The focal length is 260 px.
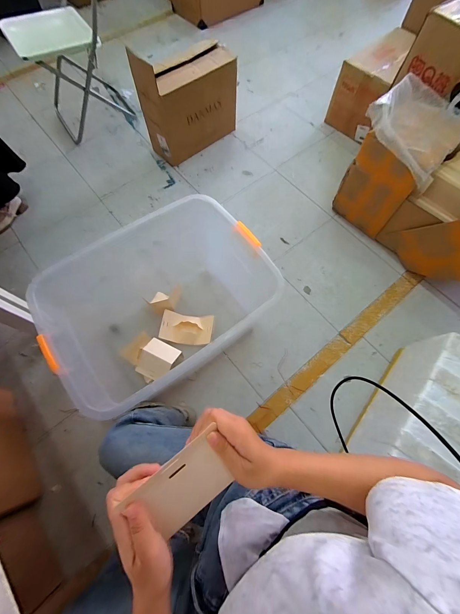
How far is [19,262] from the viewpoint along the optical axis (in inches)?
48.01

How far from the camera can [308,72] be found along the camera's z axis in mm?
1833

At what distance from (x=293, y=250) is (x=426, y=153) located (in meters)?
0.590

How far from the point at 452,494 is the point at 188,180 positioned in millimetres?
1555

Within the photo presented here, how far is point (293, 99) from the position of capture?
1704 mm

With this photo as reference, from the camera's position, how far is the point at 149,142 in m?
1.536

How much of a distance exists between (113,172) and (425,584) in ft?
5.928

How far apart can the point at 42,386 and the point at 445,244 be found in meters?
1.738

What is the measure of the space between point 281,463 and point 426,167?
1.132 metres

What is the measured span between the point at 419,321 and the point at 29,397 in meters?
1.678

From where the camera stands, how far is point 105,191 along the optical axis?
1405 mm

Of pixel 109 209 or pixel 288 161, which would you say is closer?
pixel 109 209

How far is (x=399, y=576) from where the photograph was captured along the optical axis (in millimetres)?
162

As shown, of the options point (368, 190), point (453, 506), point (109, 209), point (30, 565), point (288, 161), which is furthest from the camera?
point (288, 161)

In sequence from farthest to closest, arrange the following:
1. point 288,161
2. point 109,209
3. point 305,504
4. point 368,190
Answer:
point 288,161 → point 109,209 → point 368,190 → point 305,504

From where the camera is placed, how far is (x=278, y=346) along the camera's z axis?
1.108 m

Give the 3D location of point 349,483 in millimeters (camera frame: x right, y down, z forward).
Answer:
(138, 204, 296)

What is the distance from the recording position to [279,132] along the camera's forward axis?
1.583m

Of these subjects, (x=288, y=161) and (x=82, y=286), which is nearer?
(x=82, y=286)

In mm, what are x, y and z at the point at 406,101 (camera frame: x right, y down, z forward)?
(699, -814, 1008)

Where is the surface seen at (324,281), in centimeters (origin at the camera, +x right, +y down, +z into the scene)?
(43.6, -11.9, 118.1)

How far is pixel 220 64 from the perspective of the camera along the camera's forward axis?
123.5cm

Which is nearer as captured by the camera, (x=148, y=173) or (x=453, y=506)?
(x=453, y=506)
